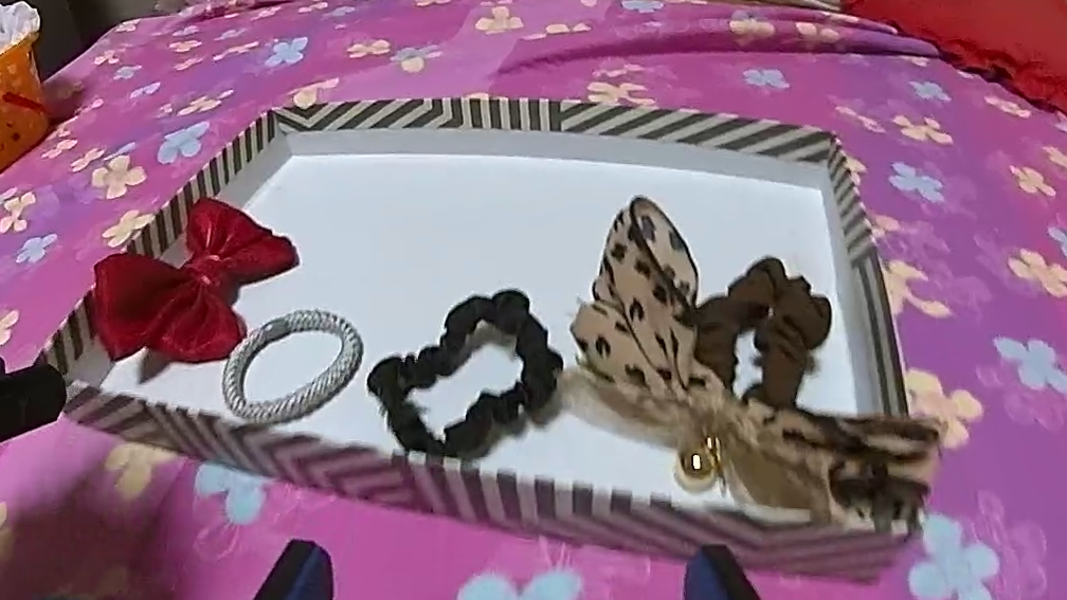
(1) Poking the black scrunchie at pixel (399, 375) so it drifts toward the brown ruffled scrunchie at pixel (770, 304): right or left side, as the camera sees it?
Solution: left
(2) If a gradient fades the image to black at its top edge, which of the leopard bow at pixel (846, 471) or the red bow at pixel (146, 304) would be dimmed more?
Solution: the red bow
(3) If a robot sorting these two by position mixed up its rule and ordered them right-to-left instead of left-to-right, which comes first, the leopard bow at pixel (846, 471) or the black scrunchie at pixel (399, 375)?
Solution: the leopard bow
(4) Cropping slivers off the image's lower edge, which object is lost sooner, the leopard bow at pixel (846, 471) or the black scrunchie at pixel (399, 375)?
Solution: the leopard bow
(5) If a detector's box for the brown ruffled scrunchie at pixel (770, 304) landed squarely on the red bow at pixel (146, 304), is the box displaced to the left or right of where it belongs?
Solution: left
